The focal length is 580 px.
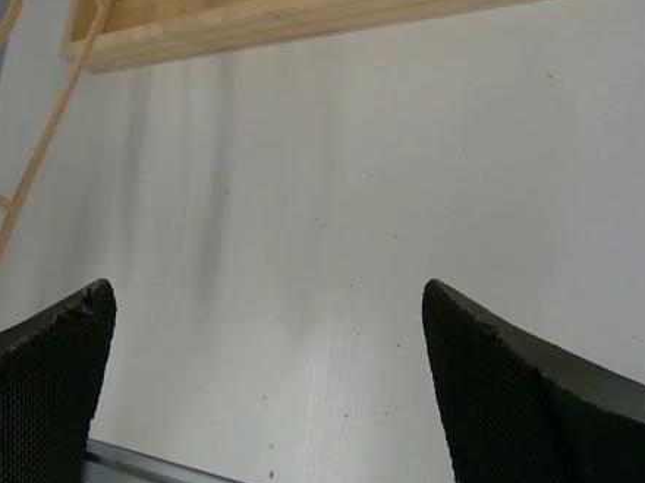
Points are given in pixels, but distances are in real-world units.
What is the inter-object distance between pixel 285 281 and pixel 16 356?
38.7 centimetres

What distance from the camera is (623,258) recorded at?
360mm

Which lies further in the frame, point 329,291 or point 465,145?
point 329,291

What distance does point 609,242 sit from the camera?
1.199 ft

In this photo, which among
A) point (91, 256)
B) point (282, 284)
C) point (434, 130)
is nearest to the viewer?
point (434, 130)

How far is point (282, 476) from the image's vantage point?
44.5cm

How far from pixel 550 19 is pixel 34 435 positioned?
1.386ft

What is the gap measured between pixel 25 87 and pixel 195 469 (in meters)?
0.569

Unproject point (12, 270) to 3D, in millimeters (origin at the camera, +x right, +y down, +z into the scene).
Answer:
(-381, 35, 680)

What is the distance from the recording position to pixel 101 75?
666mm

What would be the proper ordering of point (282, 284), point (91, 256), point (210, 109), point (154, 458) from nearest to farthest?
point (282, 284) → point (154, 458) → point (210, 109) → point (91, 256)

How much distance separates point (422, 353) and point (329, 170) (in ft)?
0.543

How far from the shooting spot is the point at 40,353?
99 mm

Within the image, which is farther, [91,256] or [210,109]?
[91,256]

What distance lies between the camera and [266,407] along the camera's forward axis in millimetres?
464

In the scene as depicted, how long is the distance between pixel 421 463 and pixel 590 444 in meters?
0.349

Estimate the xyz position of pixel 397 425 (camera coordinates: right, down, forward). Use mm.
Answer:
(52, 127, 410)

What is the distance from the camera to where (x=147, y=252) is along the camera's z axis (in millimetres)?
566

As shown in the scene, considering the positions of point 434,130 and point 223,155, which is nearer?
point 434,130

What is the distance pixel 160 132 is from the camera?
59.2 centimetres

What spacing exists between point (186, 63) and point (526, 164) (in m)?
0.369

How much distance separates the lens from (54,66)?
0.723 m

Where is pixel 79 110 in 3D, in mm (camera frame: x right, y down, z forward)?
(-297, -161, 674)
